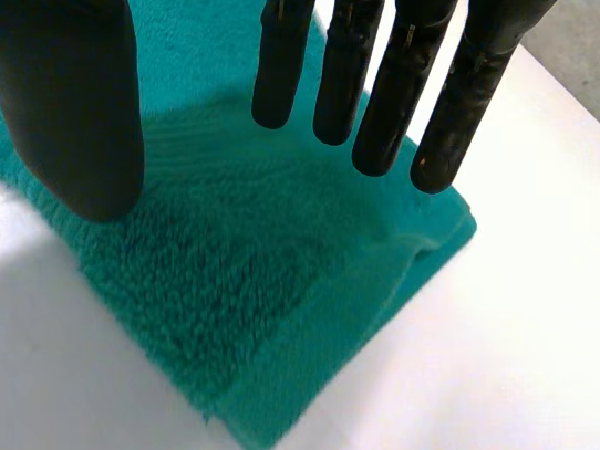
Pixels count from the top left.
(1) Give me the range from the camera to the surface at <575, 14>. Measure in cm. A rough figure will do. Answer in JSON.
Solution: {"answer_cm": 50}
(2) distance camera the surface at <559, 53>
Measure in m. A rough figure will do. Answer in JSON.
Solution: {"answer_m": 0.52}
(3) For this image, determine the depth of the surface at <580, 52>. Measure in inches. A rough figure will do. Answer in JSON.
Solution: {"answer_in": 20}
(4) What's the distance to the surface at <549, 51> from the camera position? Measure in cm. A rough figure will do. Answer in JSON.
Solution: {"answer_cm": 53}
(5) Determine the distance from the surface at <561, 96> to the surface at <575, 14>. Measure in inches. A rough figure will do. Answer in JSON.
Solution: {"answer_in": 4}
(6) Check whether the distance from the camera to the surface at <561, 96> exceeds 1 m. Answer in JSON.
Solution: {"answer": false}
